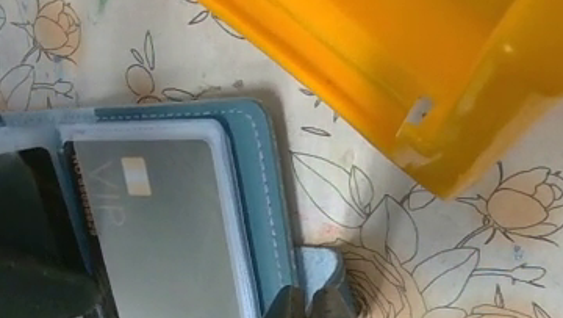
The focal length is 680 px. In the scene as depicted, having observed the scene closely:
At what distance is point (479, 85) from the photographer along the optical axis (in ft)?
0.255

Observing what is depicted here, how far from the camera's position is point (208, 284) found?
0.618 feet

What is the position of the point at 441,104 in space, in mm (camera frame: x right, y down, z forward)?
(24, -8, 103)

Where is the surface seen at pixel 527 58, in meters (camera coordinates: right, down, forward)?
(0.025, -0.010, 0.068)

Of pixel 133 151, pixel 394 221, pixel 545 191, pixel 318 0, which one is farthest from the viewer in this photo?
pixel 133 151

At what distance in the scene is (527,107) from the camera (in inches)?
3.00

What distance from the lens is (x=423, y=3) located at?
0.122 m

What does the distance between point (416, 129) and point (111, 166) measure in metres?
0.111

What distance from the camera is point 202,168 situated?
0.177 m

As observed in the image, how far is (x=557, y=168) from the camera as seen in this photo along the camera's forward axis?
0.144 metres

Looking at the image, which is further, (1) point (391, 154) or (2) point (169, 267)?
(2) point (169, 267)

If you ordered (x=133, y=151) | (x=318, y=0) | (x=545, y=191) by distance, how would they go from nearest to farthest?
(x=318, y=0) < (x=545, y=191) < (x=133, y=151)

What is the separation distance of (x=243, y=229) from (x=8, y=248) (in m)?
0.080

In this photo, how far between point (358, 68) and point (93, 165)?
10.8cm

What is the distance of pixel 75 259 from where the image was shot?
21.0cm

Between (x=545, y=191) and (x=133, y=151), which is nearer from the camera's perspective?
(x=545, y=191)

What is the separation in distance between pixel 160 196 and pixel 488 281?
0.090m

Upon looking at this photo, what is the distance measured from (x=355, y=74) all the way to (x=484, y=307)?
0.249ft

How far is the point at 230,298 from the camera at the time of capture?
0.186m

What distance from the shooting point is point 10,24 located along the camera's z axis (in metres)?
0.213

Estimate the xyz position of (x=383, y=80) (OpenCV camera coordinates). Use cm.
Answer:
(1.7, -1.3, 11.1)

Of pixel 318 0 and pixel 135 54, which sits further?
pixel 135 54

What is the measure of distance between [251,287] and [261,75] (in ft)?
0.184
